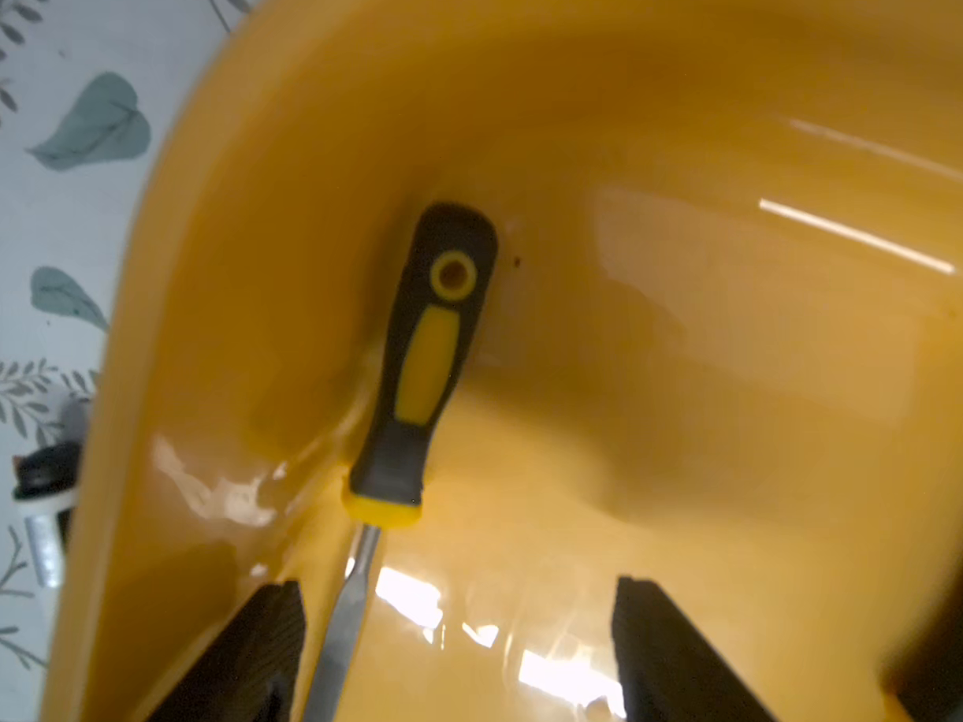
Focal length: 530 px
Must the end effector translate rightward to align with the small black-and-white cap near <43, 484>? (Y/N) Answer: N
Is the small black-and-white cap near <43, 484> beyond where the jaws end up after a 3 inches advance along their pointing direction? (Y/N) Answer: N
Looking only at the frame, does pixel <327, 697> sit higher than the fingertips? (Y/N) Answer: N
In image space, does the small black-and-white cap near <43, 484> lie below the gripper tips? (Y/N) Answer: N
